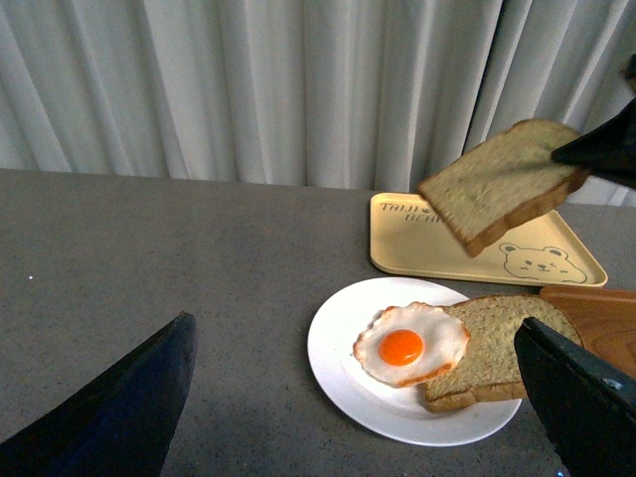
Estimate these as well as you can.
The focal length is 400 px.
How far back from the lens is the fried egg seen at column 415, row 343, in centimetres?
about 37.5 centimetres
Report the fried egg seen at column 415, row 343's offset above or below the gripper's aim line in the gripper's frame. Give it in centimetres.
down by 20.0 centimetres
In the wrist cam, what up/down offset separates the end effector's pointing axis from the plate seen at column 394, row 412, in centimetres?
down by 22.4 centimetres
